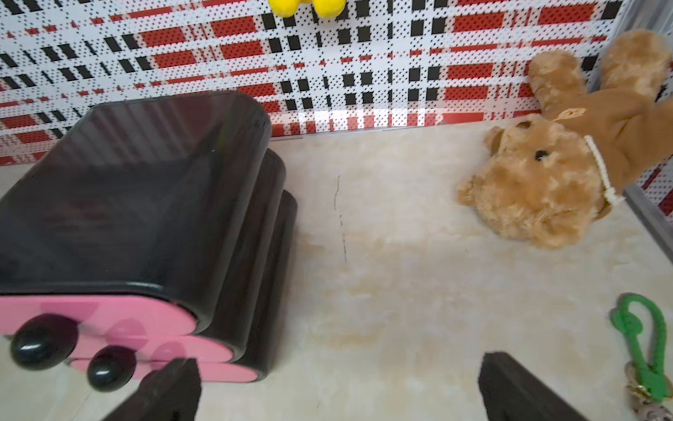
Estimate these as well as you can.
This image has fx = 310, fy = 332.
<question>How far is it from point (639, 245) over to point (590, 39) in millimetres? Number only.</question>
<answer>284</answer>
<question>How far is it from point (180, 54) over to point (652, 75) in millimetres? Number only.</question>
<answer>651</answer>
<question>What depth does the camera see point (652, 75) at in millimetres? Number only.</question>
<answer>367</answer>
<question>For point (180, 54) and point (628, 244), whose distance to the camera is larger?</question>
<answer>point (180, 54)</answer>
